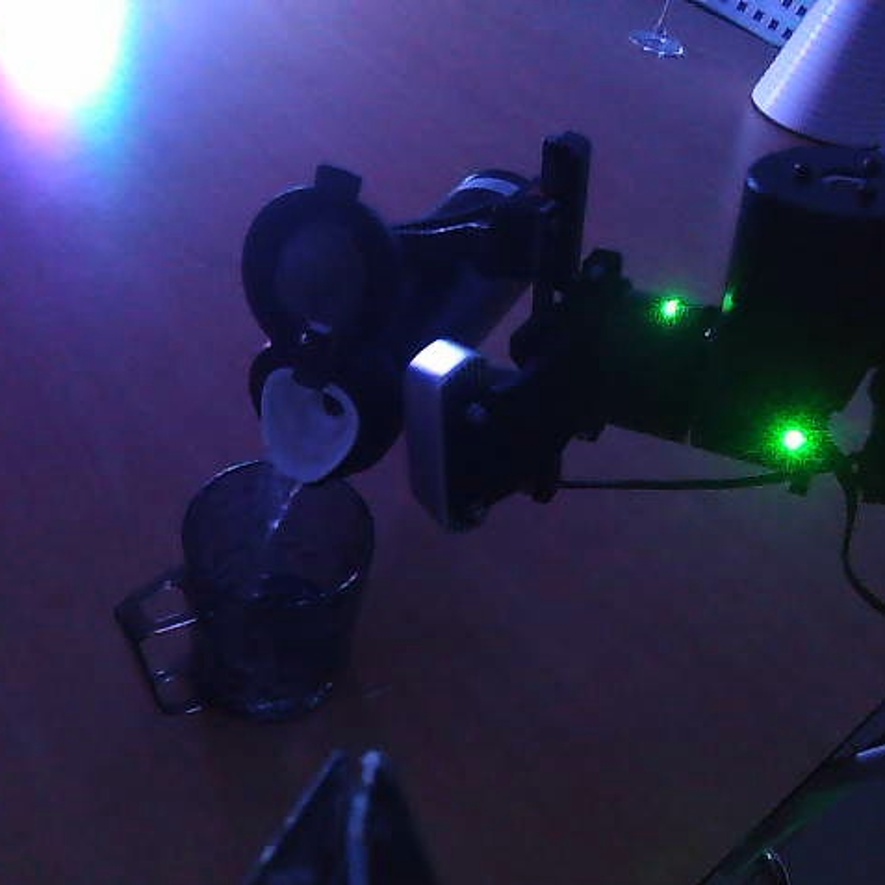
Q1. Along the gripper's axis, how far is the black thermos cup at pixel x=449, y=279 ahead of the jaws? Round it. Reply in plain English.
A1. Depth-wise, along the approach, the black thermos cup at pixel x=449, y=279 lies in front of the fingers by 27 cm.

Q2. hand lined up w/ the black thermos cup at pixel x=449, y=279 to within 1.5 cm? Write 1 for yes and 0 for no.
A2. 0

